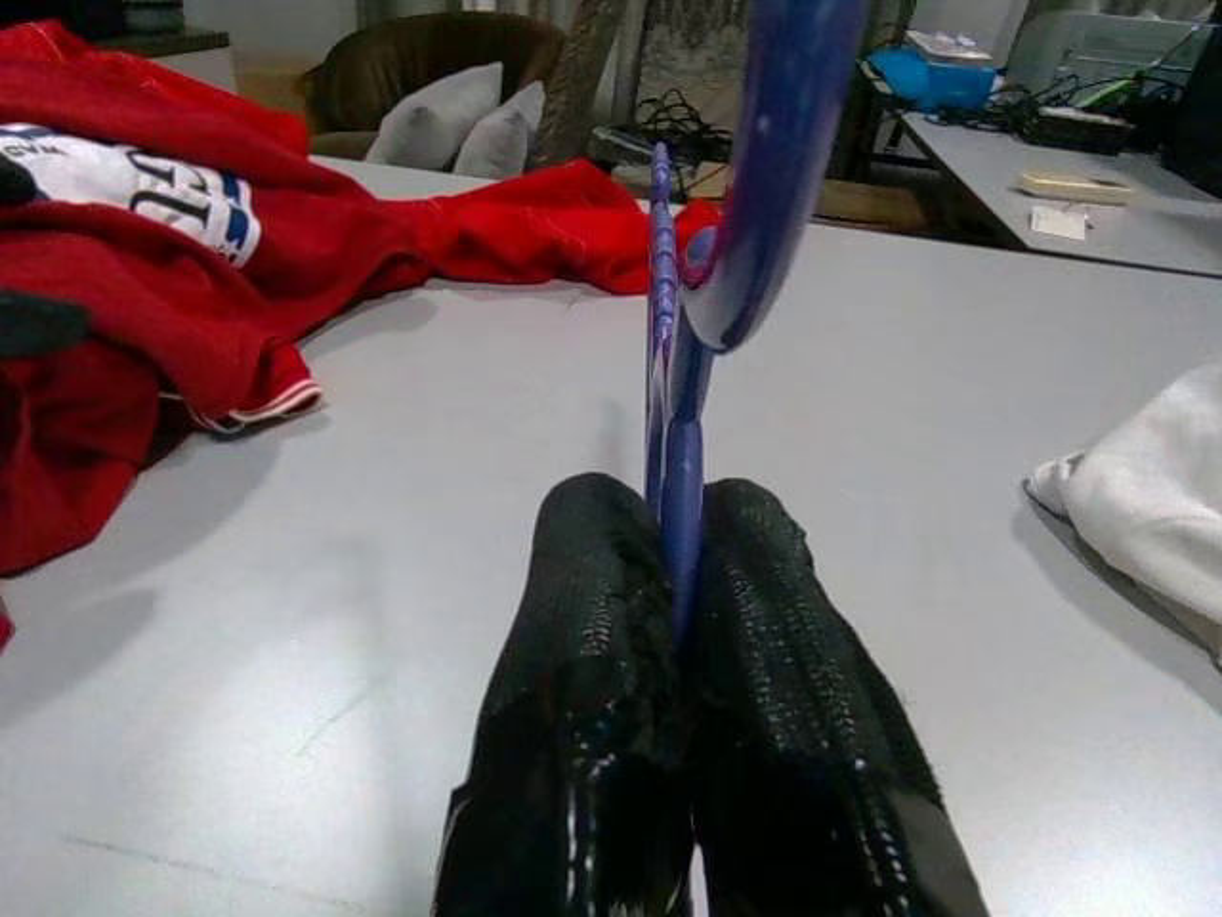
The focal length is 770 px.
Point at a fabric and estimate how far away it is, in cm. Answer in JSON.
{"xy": [422, 132], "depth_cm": 133.2}
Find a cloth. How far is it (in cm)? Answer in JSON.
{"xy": [1138, 495], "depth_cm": 31.1}
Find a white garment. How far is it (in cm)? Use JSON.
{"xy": [201, 201], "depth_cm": 36.9}
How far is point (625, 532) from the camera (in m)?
0.077
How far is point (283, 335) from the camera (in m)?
0.402
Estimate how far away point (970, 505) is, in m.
0.347
